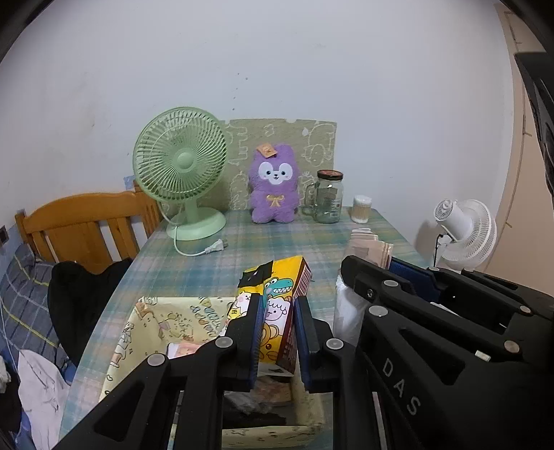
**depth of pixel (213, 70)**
501 mm

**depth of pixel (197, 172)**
446 mm

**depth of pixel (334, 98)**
572 mm

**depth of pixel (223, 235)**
556 mm

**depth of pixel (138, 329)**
199 mm

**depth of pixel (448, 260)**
641 mm

